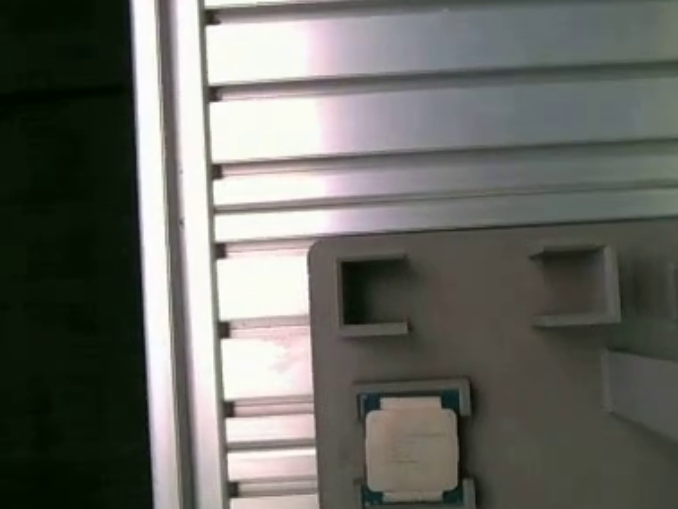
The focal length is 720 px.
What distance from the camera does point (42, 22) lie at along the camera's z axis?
4.145 ft

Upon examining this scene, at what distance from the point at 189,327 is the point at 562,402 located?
18.9cm

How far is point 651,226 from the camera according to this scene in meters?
0.343

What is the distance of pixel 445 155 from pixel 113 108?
1.009 meters

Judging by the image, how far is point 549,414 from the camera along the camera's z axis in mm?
339

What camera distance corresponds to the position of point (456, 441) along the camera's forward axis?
0.327 meters

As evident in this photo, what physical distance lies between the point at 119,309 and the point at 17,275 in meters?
0.186

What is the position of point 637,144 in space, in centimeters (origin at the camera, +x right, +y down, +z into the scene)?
(15.1, -5.6, 35.1)

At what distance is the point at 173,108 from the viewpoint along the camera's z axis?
37.4 centimetres

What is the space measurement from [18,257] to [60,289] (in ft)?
0.298

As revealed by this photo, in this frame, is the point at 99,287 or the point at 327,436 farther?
the point at 99,287

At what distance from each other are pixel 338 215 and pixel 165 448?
5.70 inches

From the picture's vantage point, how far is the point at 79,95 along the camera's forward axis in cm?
125.0

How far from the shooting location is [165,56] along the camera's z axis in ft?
1.230

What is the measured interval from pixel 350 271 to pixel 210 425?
10.6cm

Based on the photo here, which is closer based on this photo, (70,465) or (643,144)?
(643,144)

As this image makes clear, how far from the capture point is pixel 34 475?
121.6 centimetres

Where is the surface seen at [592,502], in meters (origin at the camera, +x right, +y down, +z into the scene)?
(0.124, 0.121, 0.334)

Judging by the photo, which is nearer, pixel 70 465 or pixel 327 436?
pixel 327 436

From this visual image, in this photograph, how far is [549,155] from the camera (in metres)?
0.355

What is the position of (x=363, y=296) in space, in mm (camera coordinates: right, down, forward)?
(12, 21, 351)
